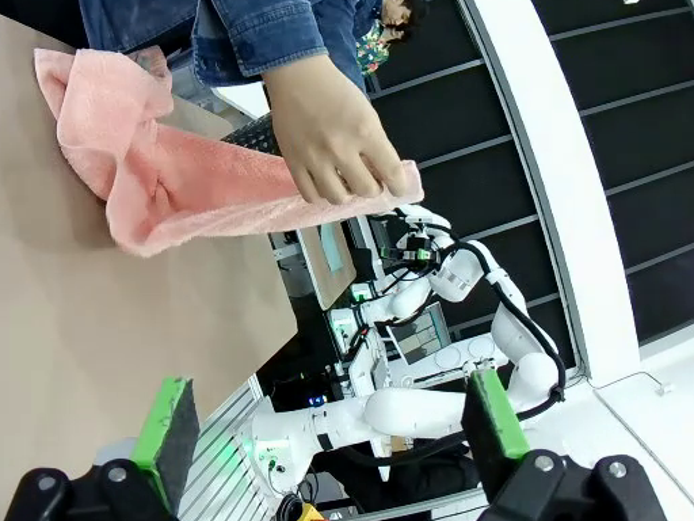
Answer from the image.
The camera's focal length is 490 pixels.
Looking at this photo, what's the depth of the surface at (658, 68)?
roughly 3.75 m
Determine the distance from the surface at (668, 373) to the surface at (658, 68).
roughly 2.83 m
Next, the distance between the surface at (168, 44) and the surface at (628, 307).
roughly 4.57 m
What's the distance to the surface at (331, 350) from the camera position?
roughly 2.26 m
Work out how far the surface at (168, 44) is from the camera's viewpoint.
roughly 0.70 m
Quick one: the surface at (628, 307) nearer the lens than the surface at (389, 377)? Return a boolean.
false
